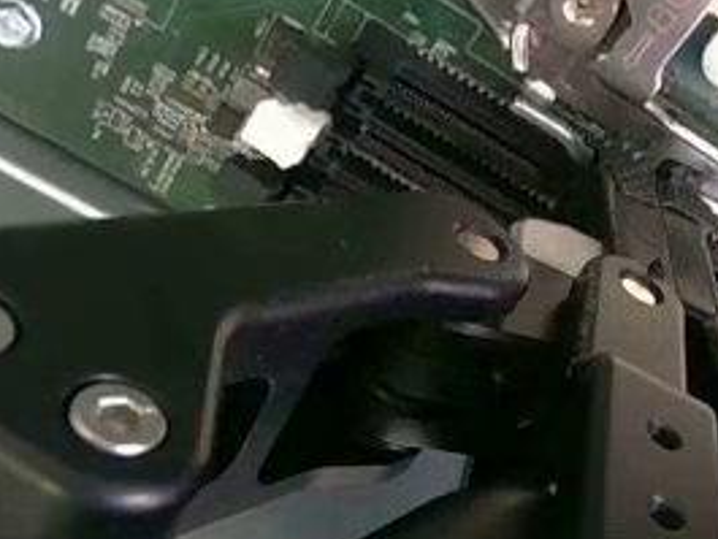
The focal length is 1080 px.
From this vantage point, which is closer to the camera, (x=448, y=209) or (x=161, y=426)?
(x=161, y=426)

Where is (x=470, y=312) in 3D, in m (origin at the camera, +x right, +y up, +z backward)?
(0.011, -0.004, -0.106)

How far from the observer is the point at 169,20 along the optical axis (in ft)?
0.523

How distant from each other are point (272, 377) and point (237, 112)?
0.078 m

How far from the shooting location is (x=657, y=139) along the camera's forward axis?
149 millimetres

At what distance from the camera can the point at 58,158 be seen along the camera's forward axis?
176 mm

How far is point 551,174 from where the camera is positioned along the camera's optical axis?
15.5cm

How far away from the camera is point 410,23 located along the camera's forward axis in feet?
0.494

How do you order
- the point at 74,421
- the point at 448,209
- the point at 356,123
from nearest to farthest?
the point at 74,421
the point at 448,209
the point at 356,123

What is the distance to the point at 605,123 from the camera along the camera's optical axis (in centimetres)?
15.1

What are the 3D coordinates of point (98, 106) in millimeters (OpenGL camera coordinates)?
(-38, 24, -170)

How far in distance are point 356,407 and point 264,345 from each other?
0.021 m

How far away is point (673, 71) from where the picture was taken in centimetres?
14.3

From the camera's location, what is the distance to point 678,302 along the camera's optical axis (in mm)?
120

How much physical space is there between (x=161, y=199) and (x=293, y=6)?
0.136 feet

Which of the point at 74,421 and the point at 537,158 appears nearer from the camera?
the point at 74,421

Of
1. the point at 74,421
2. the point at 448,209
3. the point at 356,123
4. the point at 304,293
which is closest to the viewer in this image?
the point at 74,421

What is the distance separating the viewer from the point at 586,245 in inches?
5.20

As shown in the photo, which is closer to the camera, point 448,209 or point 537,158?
point 448,209

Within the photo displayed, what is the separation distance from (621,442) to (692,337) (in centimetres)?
4.2

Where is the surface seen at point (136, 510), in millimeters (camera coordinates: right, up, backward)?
(-13, -15, -70)
